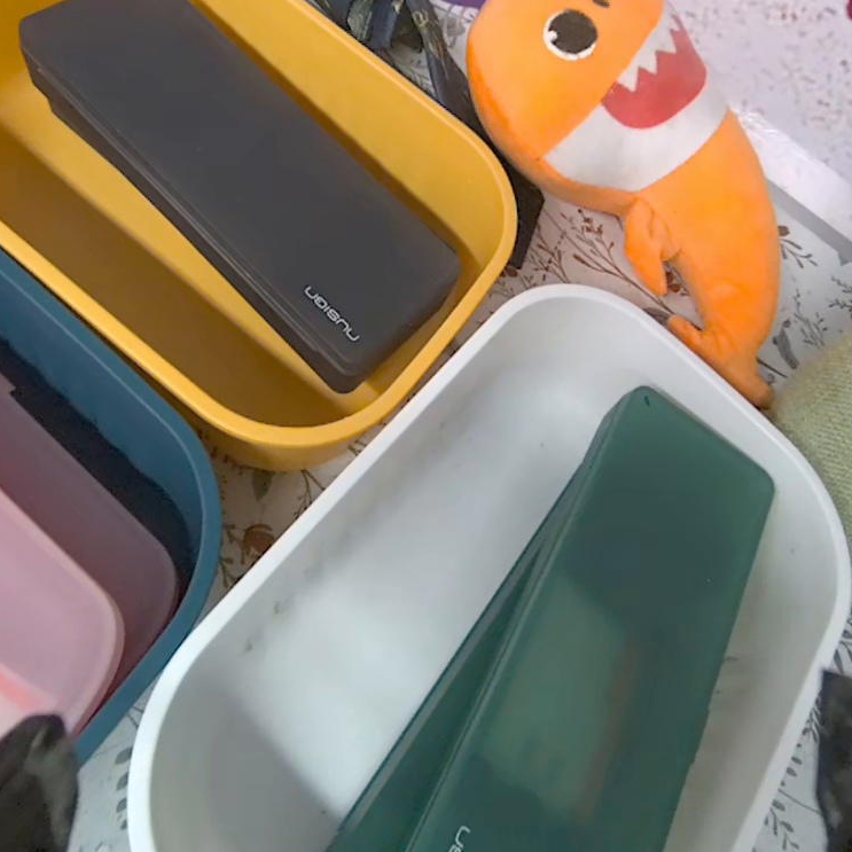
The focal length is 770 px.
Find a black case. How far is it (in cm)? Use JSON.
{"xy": [262, 188], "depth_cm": 30.9}
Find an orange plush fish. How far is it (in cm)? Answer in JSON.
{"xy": [606, 112], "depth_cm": 35.2}
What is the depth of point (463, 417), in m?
0.34
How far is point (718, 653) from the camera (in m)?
0.27
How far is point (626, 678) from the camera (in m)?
0.26
